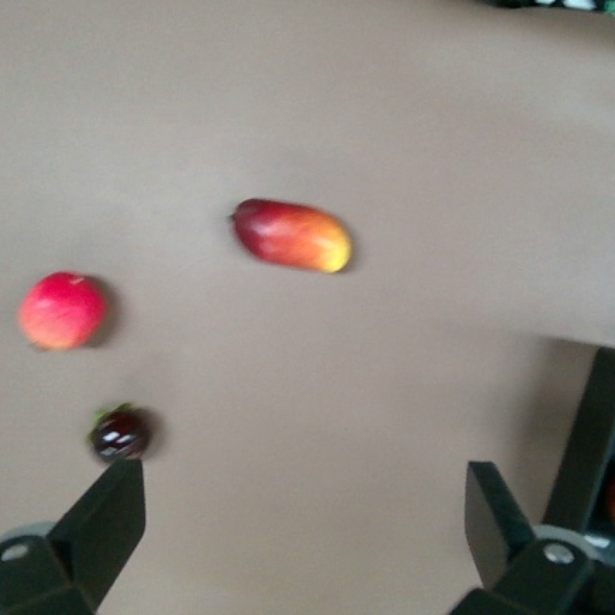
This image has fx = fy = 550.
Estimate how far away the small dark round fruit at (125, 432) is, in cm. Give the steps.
Physical size: about 6.2 cm
Endpoints: (88, 437), (151, 429)
Size in pixels = sqrt((151 - 88)^2 + (437 - 429)^2) = 64 px
Distance = focal length * physical size / size in pixels = 550 * 6.2 / 64 = 53.3 cm
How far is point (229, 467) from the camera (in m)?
0.60
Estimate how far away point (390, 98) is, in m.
0.57
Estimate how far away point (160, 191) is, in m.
0.59
